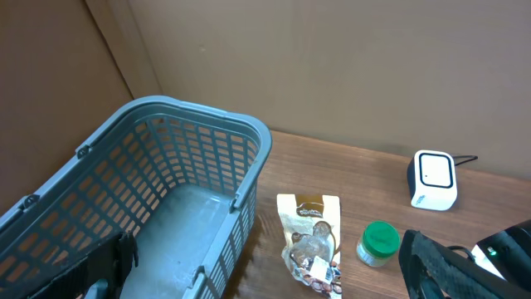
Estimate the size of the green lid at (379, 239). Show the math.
True size ≈ 6.9 cm
Opposite edges: (368, 252), (392, 227)
Size in the image = sqrt((392 - 368)^2 + (252 - 227)^2) = 35 px
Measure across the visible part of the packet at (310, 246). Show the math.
True size ≈ 12.3 cm
Opposite edges: (284, 247), (339, 246)
Size in the image = sqrt((339 - 284)^2 + (247 - 246)^2) = 55 px
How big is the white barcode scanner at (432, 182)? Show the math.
True size ≈ 14.1 cm
Opposite edges: (432, 150), (432, 209)
Size in the image = 209 - 150 = 59 px
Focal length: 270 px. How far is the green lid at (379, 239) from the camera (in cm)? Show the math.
Depth = focal length * true size / size in the image = 270 * 6.9 / 35 = 53.2 cm
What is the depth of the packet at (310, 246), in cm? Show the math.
Depth = focal length * true size / size in the image = 270 * 12.3 / 55 = 60.4 cm
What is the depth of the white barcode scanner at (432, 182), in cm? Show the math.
Depth = focal length * true size / size in the image = 270 * 14.1 / 59 = 64.5 cm
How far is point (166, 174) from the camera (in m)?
0.636
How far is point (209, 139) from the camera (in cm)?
54.8
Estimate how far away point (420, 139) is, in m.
0.726
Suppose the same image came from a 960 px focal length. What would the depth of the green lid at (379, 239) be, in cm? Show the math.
Depth = focal length * true size / size in the image = 960 * 6.9 / 35 = 189.3 cm
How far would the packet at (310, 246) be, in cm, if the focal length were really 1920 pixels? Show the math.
Depth = focal length * true size / size in the image = 1920 * 12.3 / 55 = 429.4 cm
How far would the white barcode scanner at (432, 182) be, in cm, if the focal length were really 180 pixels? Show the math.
Depth = focal length * true size / size in the image = 180 * 14.1 / 59 = 43.0 cm
